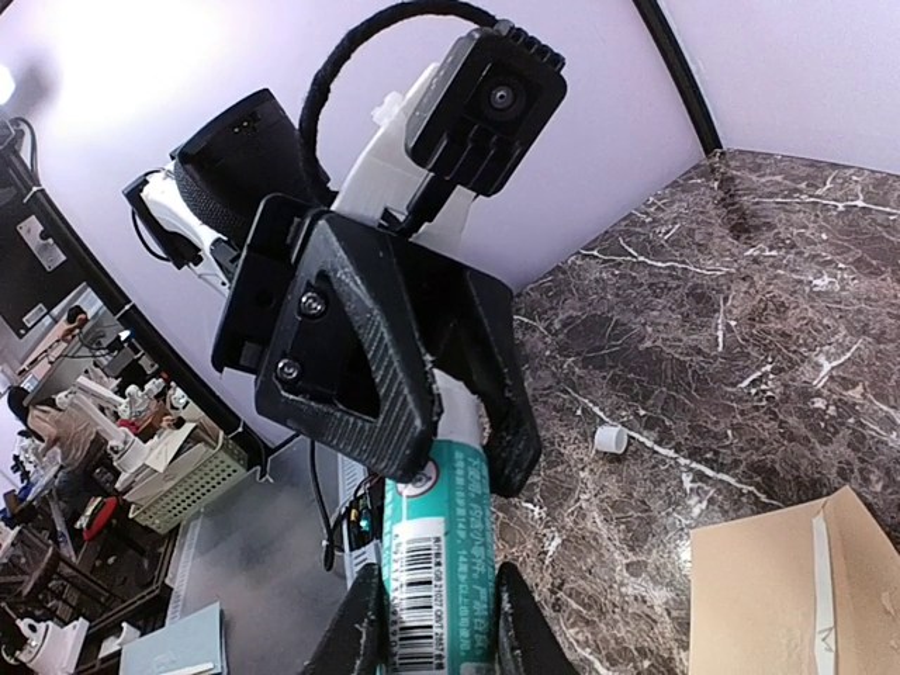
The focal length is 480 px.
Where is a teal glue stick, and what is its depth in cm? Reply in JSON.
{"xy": [439, 528], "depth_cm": 8.8}
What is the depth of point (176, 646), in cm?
48.3
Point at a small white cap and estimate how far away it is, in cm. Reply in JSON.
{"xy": [611, 439], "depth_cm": 40.1}
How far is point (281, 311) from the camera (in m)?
0.14
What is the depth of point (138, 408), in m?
1.10
